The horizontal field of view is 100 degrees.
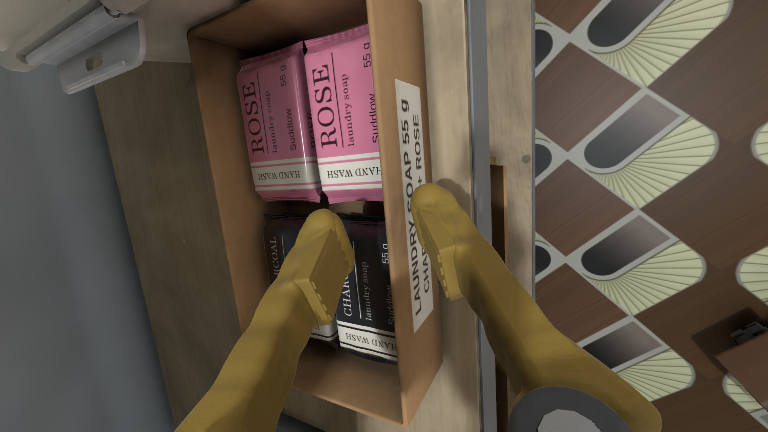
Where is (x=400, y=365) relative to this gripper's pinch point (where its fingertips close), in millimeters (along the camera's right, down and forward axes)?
(9, 65, 15)

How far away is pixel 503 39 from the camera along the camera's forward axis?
500mm

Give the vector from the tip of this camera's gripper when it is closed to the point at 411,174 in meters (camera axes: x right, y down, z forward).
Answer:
(0.014, -0.025, 0.019)

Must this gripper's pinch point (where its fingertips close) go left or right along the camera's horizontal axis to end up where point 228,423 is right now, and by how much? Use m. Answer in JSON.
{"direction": "left", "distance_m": 0.032}

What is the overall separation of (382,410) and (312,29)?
0.210 metres

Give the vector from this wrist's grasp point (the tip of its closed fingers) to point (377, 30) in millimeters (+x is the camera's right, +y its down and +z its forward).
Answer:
(-1, -77, -10)

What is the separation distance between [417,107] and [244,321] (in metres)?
0.168

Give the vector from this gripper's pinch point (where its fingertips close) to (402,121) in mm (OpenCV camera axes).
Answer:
(10, -48, 10)

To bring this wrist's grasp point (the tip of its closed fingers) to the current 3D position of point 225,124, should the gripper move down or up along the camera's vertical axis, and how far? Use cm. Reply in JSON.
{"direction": "up", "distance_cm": 6.0}

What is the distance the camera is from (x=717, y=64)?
0.466 m

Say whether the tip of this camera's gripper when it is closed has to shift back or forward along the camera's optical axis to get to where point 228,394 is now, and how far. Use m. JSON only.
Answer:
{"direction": "back", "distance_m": 0.063}

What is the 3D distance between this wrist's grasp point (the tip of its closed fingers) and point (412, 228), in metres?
0.026

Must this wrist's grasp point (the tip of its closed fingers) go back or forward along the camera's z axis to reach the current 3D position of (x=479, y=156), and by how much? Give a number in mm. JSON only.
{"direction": "forward", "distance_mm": 43}

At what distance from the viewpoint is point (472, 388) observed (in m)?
0.197

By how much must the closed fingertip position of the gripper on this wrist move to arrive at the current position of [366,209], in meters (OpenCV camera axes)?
(-0.010, -0.009, 0.068)

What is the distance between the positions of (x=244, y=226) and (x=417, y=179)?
0.384 feet

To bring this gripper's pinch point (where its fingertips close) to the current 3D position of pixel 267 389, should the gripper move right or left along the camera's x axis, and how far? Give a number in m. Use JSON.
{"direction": "left", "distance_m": 0.028}

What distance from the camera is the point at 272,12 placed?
15.7cm

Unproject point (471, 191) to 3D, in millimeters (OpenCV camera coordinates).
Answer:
(47, -13, 174)

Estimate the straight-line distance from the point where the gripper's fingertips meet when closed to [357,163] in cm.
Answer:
4.4
